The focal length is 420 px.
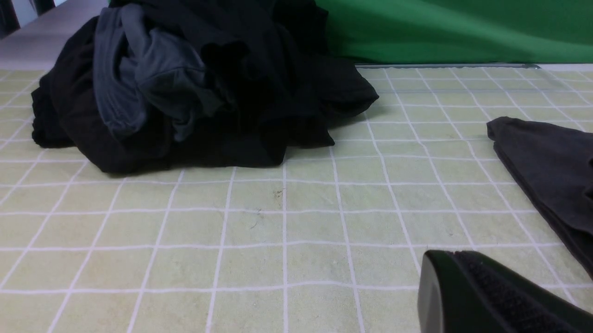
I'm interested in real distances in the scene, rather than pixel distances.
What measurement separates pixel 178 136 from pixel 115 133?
5.2 centimetres

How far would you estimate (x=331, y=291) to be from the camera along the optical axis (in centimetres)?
27.9

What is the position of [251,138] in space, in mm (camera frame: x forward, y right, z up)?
(379, -42, 30)

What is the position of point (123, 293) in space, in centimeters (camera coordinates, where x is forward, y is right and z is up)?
(27.6, -11.4, -8.0)

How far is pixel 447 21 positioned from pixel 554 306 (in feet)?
1.856

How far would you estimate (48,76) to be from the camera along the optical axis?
0.445 metres

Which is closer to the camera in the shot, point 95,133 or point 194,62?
point 194,62

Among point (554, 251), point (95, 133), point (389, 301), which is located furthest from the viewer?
point (95, 133)

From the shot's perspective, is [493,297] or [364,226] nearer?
[493,297]

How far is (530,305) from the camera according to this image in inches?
3.52

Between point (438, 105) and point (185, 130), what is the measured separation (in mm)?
313

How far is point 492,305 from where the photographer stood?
0.305 ft

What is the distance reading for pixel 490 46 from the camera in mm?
604

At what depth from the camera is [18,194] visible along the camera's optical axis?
360 mm

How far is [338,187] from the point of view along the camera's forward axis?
37.5 cm

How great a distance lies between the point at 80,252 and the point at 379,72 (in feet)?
1.470

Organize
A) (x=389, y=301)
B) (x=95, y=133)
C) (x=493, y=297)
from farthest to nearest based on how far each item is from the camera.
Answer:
(x=95, y=133), (x=389, y=301), (x=493, y=297)

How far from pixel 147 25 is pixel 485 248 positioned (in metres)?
0.336

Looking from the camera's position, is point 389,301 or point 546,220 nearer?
point 389,301

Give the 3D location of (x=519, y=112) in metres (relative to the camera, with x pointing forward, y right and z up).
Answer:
(0.500, 0.263, 0.070)

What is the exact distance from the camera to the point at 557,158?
1.300ft

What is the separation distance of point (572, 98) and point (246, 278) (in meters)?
0.485

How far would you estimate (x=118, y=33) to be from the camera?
0.389m
